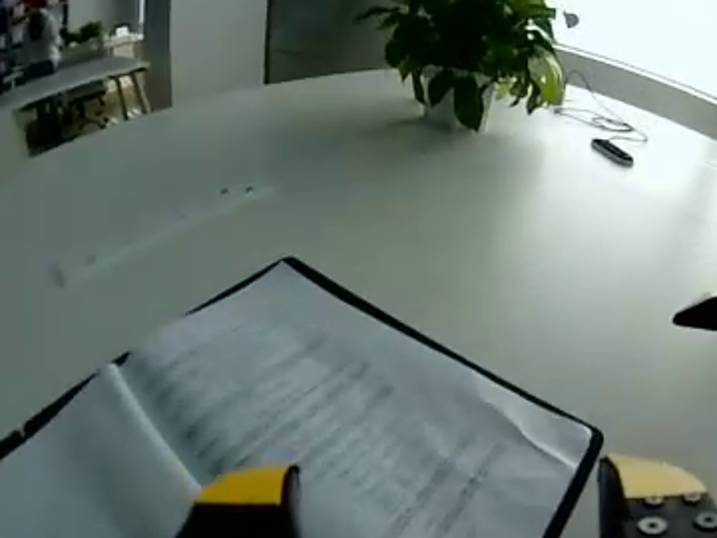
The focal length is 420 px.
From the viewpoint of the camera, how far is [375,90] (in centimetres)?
104.2

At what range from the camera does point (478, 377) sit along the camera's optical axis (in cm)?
27.6

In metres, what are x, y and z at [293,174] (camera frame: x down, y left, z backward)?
(-0.130, 0.093, -0.571)

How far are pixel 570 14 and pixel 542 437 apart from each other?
2.545ft

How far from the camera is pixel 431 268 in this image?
1.303 ft

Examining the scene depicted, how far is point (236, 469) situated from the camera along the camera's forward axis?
217 millimetres

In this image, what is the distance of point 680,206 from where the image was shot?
56.3 cm

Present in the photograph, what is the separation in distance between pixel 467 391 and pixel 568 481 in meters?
0.091

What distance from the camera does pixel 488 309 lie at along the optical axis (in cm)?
34.8

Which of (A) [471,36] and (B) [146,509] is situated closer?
(B) [146,509]

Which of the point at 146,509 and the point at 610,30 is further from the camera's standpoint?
the point at 610,30

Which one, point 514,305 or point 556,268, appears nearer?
point 514,305

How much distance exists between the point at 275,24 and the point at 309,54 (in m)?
0.519

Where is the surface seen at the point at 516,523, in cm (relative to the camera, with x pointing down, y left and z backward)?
(14.0, -8.0, -18.7)

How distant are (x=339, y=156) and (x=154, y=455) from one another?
20.01 inches

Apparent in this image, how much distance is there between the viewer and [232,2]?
2319 millimetres

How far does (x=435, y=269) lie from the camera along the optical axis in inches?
15.55
